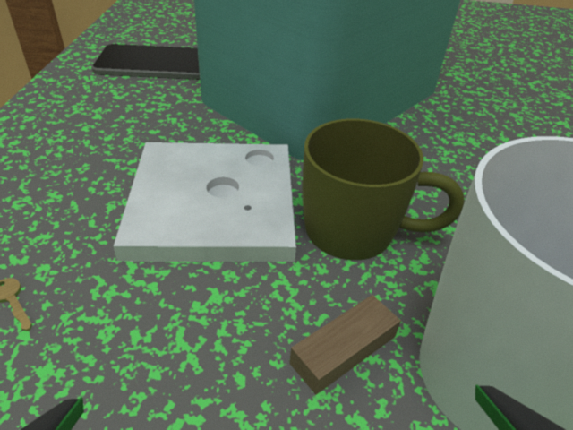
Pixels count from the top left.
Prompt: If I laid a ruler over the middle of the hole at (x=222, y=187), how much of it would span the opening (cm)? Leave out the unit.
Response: 2.6

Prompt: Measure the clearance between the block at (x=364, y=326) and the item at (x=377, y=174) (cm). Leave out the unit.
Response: 4.2

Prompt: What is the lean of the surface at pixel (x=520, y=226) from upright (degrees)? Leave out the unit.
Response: 3

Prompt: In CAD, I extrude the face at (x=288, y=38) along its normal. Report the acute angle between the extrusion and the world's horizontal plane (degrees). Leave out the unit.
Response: 0

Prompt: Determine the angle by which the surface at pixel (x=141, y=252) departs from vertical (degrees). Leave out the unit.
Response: 0

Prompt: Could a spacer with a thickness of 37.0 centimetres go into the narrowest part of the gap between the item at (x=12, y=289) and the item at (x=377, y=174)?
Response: no

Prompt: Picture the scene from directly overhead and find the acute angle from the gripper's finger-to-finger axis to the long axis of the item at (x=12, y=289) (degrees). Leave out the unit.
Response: 59

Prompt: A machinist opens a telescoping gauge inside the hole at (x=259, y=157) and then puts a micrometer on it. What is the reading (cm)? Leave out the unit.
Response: 2.4

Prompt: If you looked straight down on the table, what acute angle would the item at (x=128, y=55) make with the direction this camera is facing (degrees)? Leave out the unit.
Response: 88

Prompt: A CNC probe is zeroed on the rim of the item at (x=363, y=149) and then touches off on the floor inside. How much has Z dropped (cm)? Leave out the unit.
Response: 7.1

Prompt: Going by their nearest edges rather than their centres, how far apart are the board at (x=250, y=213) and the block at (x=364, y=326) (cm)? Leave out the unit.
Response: 6.2

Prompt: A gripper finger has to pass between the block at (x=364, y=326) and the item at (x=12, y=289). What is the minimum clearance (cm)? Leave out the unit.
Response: 16.0

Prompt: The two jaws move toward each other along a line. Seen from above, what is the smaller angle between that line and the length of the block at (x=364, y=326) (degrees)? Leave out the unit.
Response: 36

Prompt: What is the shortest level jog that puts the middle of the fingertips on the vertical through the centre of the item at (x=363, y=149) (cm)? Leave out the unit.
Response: 21.6

